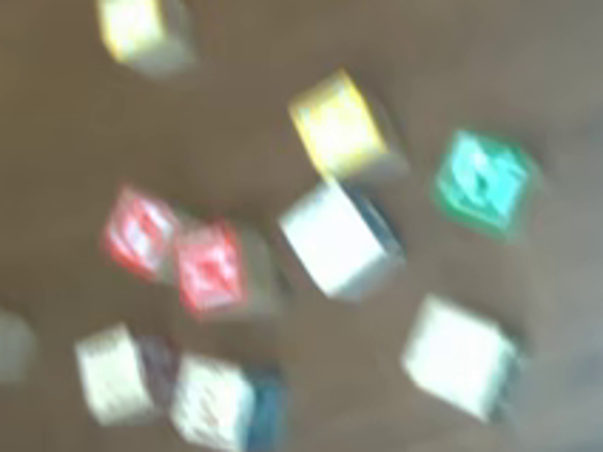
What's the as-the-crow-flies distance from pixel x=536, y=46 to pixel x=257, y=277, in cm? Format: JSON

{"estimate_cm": 14.8}

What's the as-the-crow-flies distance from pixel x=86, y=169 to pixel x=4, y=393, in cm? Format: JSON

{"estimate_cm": 12.3}

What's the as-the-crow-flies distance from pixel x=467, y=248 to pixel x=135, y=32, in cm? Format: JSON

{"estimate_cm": 18.6}

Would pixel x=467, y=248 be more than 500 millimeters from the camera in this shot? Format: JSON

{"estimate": false}

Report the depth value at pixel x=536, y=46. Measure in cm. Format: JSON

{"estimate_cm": 36.8}

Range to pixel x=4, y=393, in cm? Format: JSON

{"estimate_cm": 47.6}

